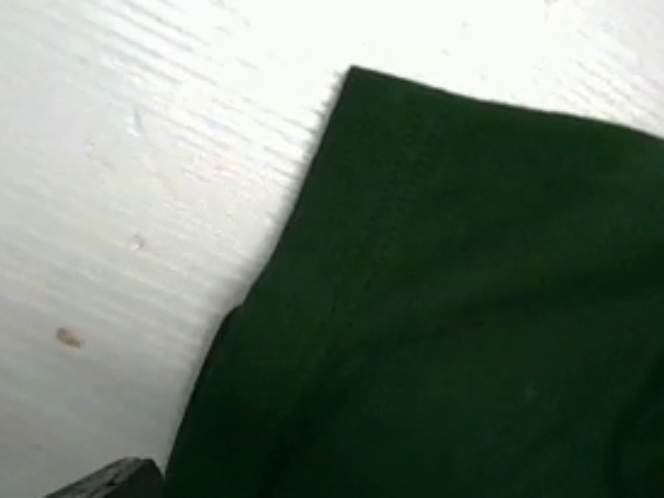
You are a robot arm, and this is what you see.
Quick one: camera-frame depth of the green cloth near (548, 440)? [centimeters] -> 25.7 cm.
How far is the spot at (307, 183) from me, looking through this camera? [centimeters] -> 24.5 cm.
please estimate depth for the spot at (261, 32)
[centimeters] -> 24.6 cm.
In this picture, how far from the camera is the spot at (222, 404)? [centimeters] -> 24.3 cm.
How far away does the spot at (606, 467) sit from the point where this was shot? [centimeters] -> 25.9 cm.
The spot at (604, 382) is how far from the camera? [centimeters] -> 25.7 cm.
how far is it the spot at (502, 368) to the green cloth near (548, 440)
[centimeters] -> 2.5 cm.
